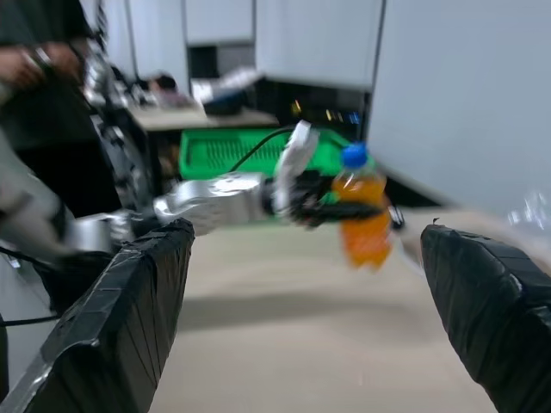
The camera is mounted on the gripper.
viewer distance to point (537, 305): 6.0 centimeters.
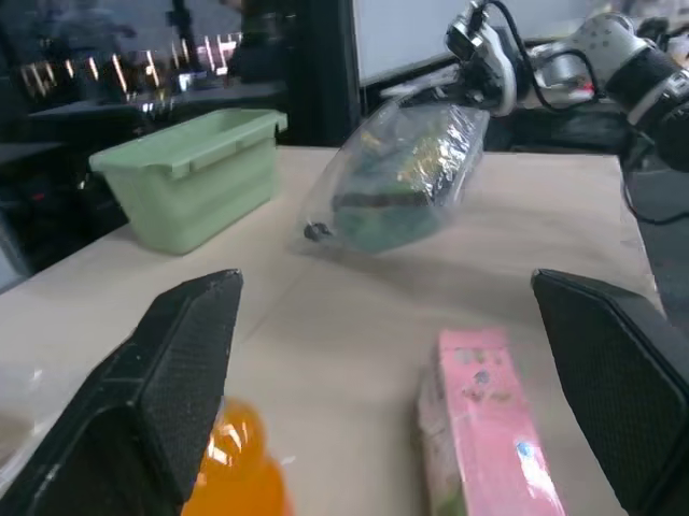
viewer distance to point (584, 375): 8.0 centimeters.
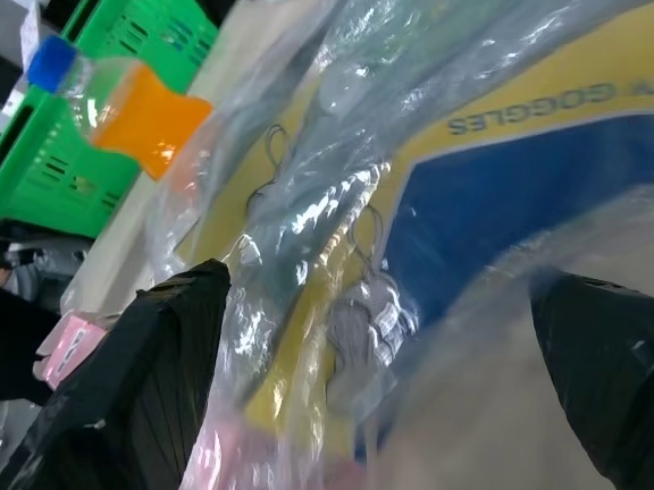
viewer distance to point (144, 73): 24.8 centimeters.
